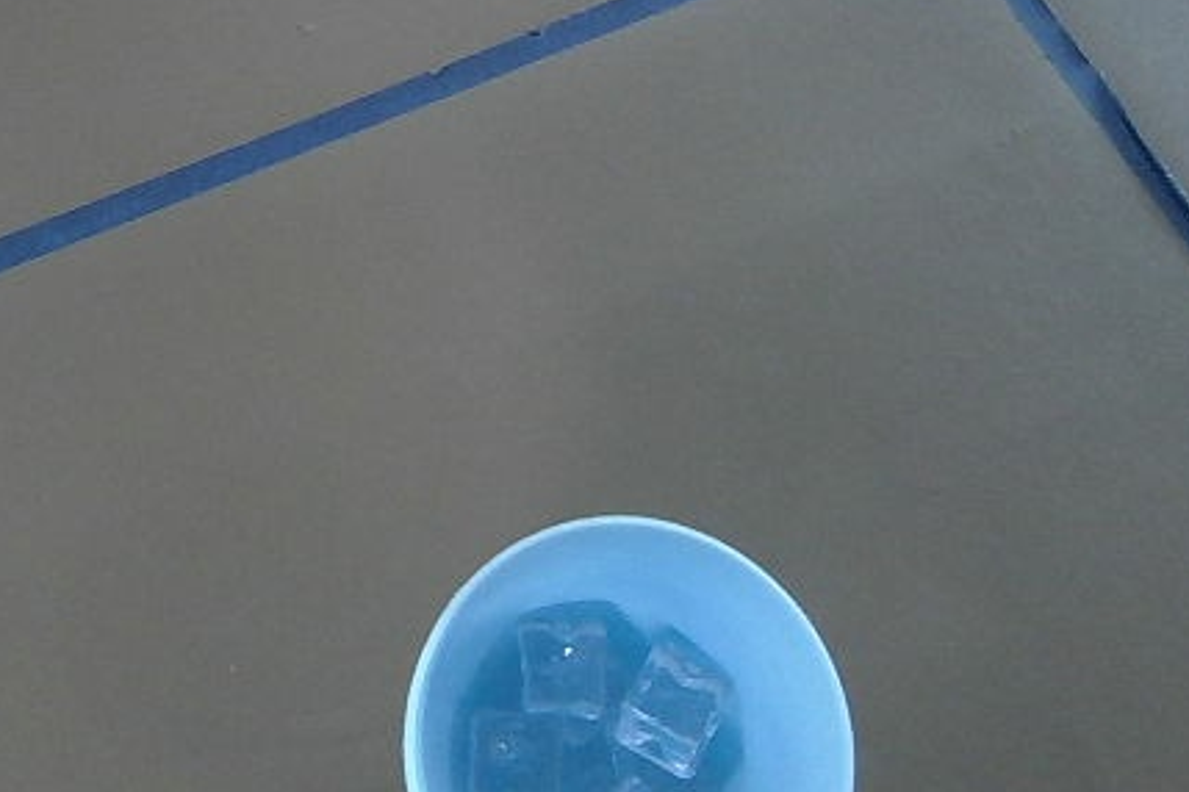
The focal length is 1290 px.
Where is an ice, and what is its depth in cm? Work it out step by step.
Pixel: (674, 707)
Opposite edges: (648, 758), (702, 655)
Apparent size = √((702 − 648)² + (758 − 655)²) = 116 px
Real size ≈ 2.4 cm
Distance = focal length × real size / apparent size = 1290 × 2.4 / 116 = 26.7 cm
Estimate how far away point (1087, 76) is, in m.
0.371
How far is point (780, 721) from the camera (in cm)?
25.1
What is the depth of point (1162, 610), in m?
0.308
